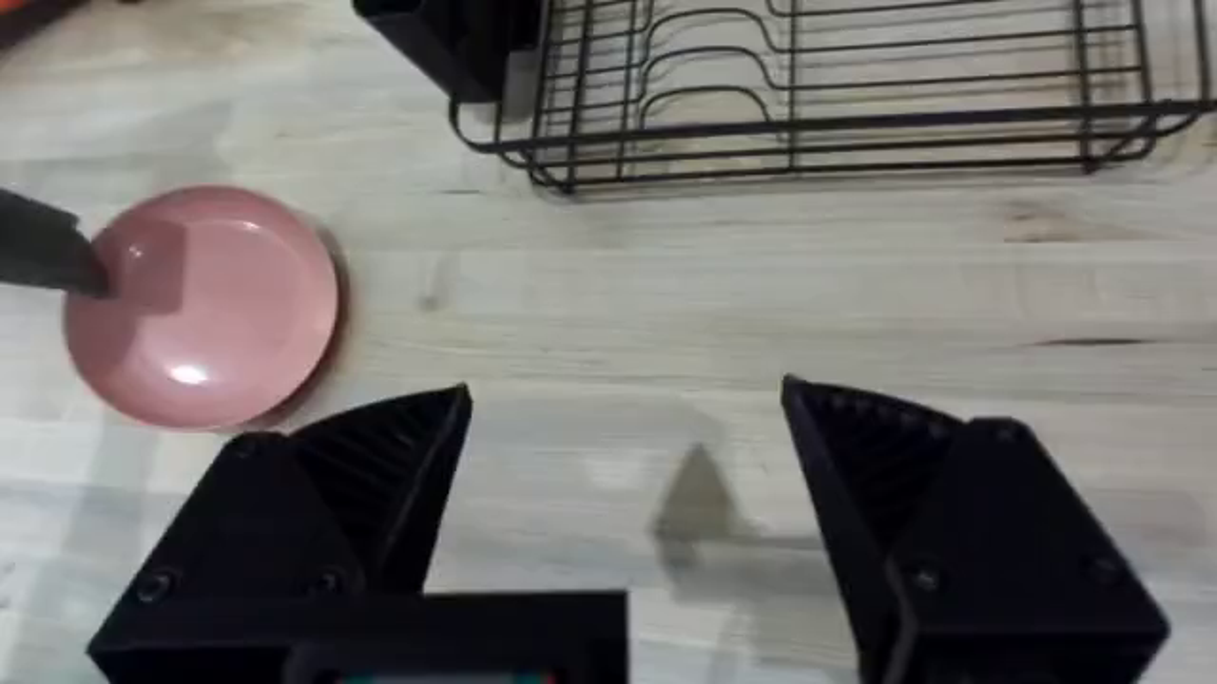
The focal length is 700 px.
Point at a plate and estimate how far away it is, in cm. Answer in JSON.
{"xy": [200, 344], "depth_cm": 52.4}
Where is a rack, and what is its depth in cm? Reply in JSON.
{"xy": [677, 88], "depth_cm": 48.0}
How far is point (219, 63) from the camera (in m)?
0.600
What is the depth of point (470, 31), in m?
0.428
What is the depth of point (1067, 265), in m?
0.392
